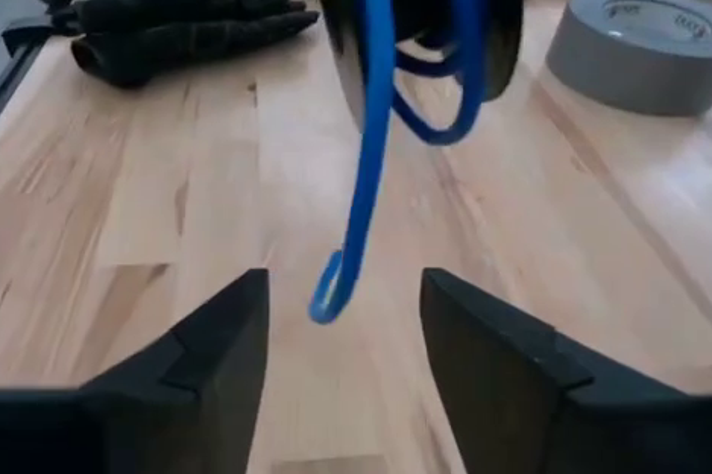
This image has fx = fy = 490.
Q: Suppose a robot drags the grey tape roll a little to the right. Relative to the image, is that away from the centre or toward the centre?
[a] away from the centre
[b] toward the centre
A: a
Q: Of the gripper's right or left sides in the wrist camera view, which one has the grey tape roll?
[a] left
[b] right
A: b
